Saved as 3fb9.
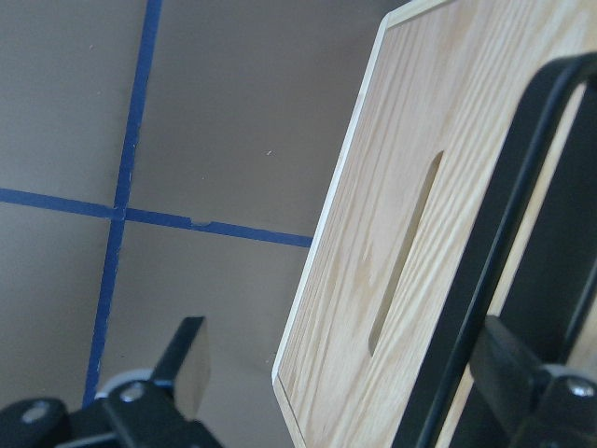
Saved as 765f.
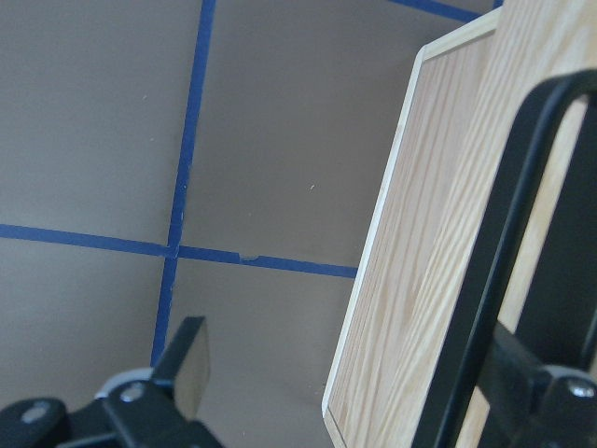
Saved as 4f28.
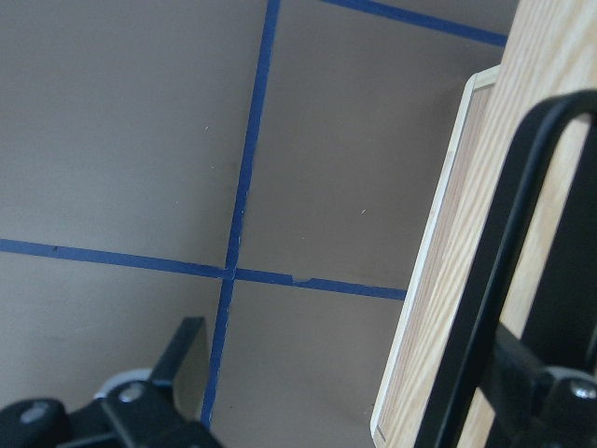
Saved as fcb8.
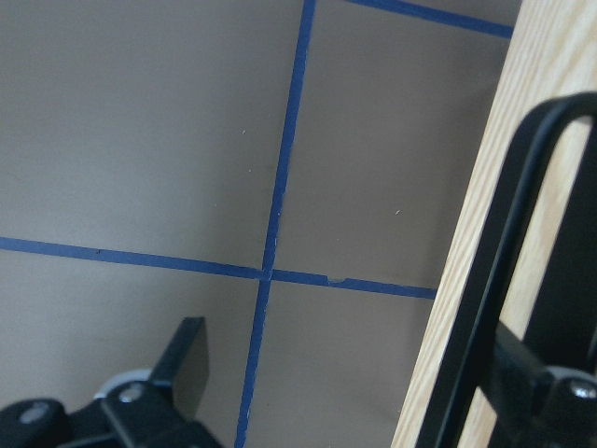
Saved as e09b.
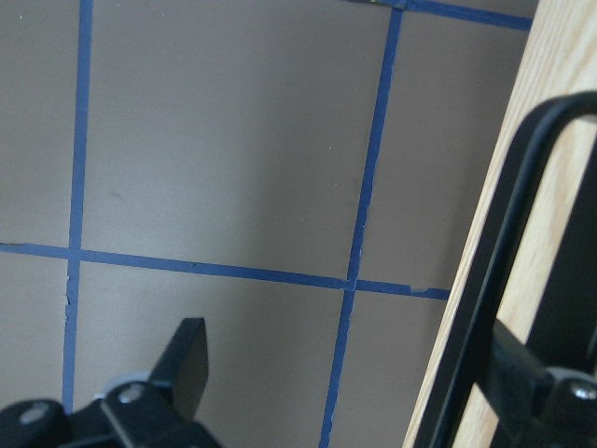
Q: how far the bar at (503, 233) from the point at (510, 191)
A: 1.2 cm
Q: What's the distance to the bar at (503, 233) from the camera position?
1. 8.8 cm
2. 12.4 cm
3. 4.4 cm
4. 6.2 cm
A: 2. 12.4 cm
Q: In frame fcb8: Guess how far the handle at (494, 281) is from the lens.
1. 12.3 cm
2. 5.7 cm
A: 1. 12.3 cm
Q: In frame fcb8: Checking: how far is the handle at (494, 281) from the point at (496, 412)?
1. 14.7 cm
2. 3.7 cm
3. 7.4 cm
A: 2. 3.7 cm
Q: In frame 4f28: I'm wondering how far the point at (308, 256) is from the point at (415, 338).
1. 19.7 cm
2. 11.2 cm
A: 2. 11.2 cm
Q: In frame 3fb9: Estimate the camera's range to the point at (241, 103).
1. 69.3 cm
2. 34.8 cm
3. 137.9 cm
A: 2. 34.8 cm
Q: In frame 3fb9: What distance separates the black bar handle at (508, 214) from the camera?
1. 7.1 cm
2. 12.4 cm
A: 2. 12.4 cm
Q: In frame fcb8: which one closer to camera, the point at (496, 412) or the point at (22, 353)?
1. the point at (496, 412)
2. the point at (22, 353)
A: 1. the point at (496, 412)
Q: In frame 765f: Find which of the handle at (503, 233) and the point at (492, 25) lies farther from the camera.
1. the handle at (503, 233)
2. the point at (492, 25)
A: 2. the point at (492, 25)
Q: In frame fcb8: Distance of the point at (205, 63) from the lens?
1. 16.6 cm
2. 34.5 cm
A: 2. 34.5 cm
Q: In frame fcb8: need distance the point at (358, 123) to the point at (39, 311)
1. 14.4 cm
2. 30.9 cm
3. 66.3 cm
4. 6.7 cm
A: 2. 30.9 cm
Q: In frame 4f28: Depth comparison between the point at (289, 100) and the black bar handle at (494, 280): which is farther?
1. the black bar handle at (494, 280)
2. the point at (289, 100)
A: 2. the point at (289, 100)
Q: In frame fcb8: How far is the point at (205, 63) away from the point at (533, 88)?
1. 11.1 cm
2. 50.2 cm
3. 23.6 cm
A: 3. 23.6 cm
